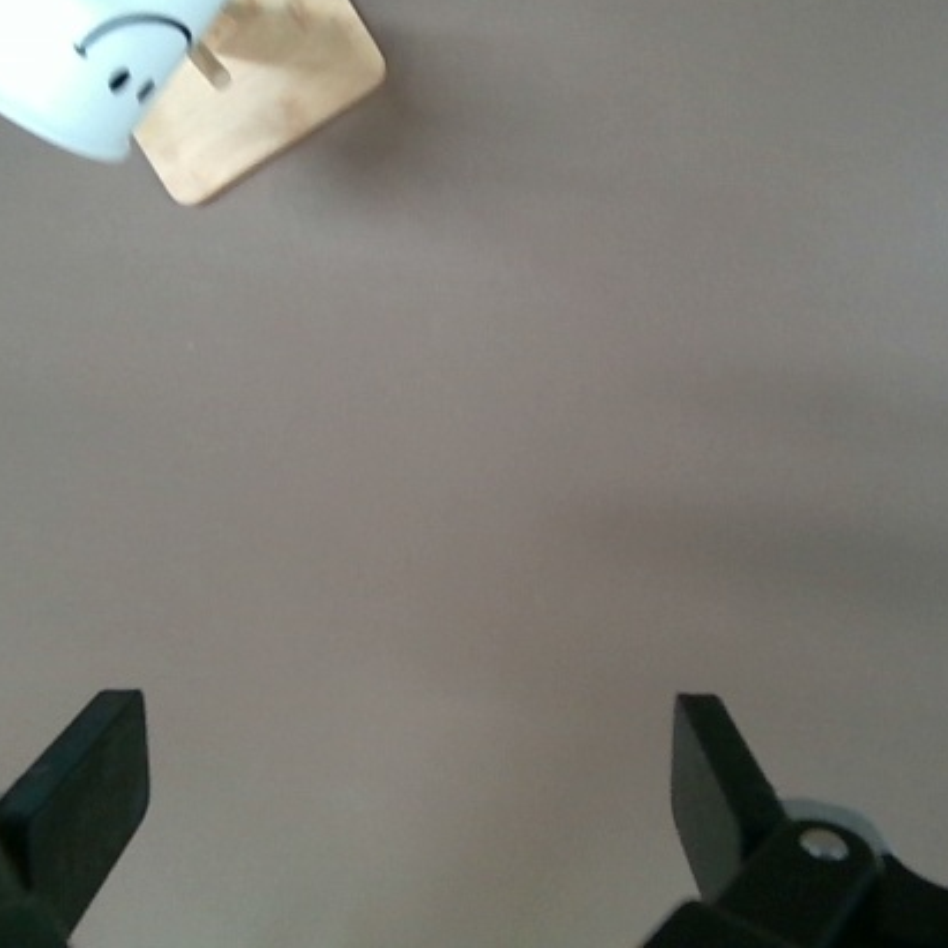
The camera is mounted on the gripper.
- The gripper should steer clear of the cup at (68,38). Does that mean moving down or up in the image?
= down
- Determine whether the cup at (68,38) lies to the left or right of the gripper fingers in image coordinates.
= left
